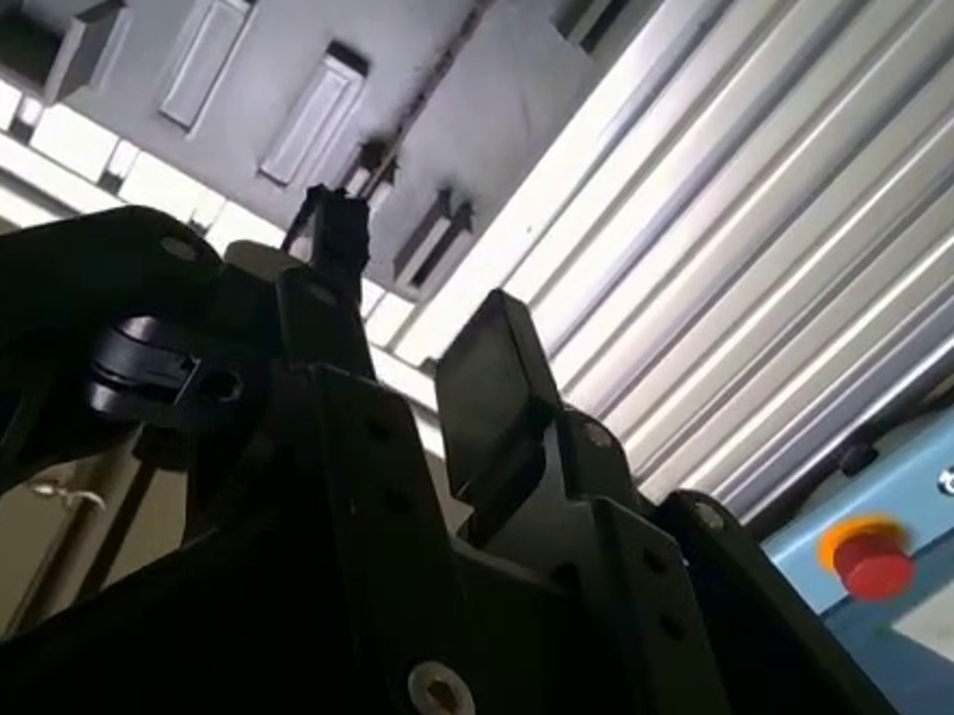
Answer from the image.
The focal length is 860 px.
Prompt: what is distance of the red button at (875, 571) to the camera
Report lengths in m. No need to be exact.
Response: It's roughly 0.35m from the lens.

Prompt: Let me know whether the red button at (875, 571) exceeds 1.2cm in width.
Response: Yes

